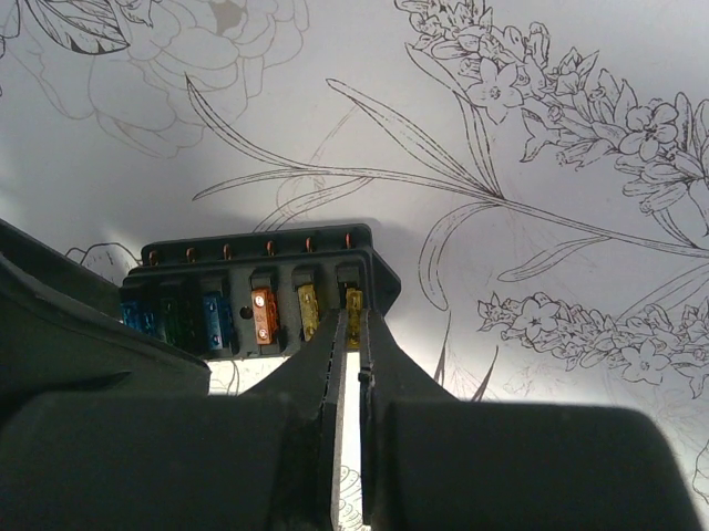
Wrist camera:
What's the distance from my viewpoint to the spot at pixel (276,144)?
Answer: The camera is 17.3 cm from the spot at pixel (276,144).
Estimate the true distance between the spot at pixel (102,47) and the spot at pixel (547,76).
Answer: About 17.3 cm apart.
the camera and the spot at pixel (437,30) more than 30 cm apart?
Answer: no
